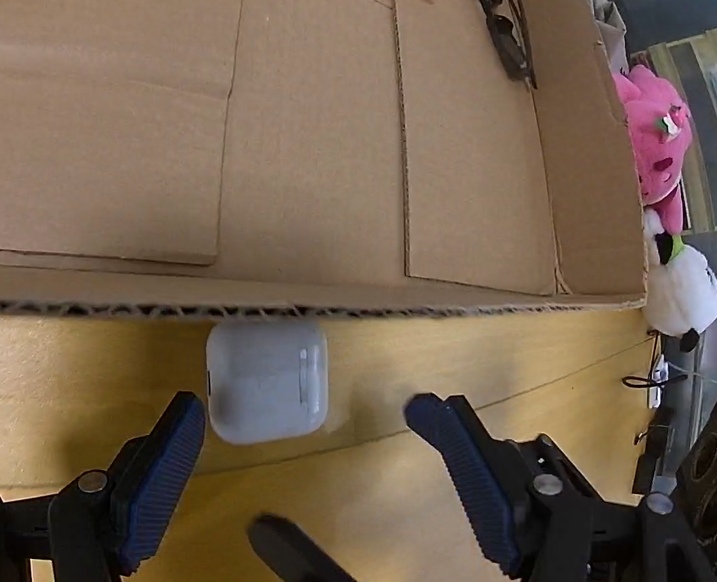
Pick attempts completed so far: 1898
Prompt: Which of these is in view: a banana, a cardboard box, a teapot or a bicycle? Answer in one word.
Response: Box

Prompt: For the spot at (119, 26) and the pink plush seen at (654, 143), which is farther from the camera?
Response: The pink plush seen at (654, 143).

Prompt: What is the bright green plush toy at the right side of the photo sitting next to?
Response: The brightly coloured plush toy there is pink, not green, and it is next to a white plush toy.

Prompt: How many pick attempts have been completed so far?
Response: 1898 pick attempts

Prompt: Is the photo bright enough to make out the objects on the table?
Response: Yes, the scene is lit well enough to see the objects on the table clearly.

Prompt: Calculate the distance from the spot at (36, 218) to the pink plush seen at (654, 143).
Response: About 0.569 m.

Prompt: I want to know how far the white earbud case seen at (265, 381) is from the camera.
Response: About 0.127 m.

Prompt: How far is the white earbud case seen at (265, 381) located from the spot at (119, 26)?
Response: About 0.139 m.

